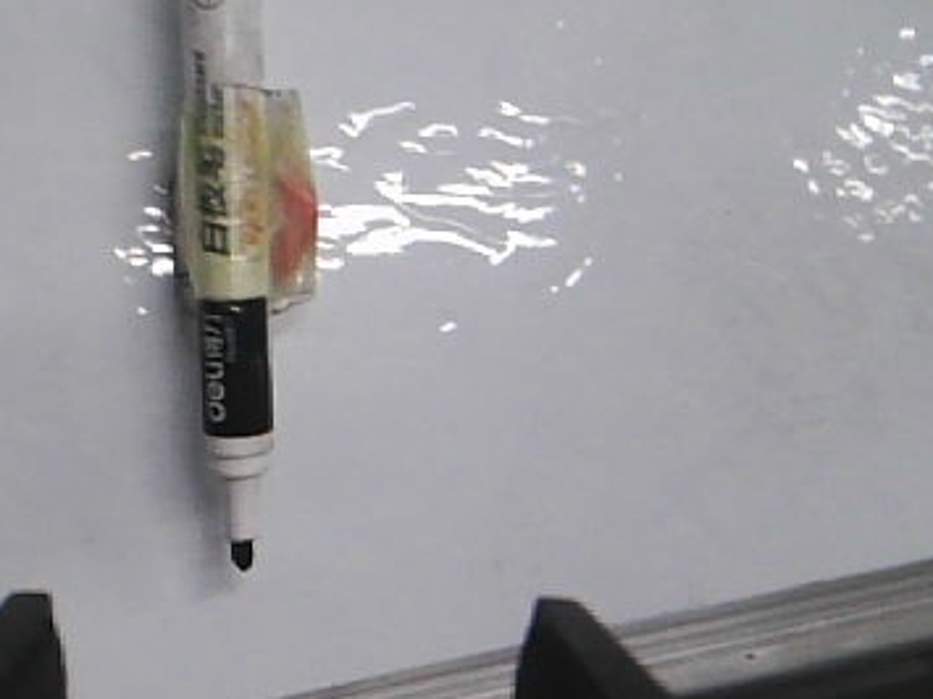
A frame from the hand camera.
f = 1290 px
Q1. Which way, right or left, should you tell someone standing behind the camera and facing the same way to turn so the whiteboard at (705, 67) is straight ahead?
A. right
B. left
A1. A. right

Q2. Suppose a robot must pull the marker at (222, 185), not push it, so it ends up further off-centre in the image. Which side of the marker at (222, 185) should the gripper hold, right or left?
A. right
B. left
A2. B. left

Q3. If the robot was trying to centre the whiteboard at (705, 67), did its aim overshoot to the right?
A. yes
B. no
A3. B. no

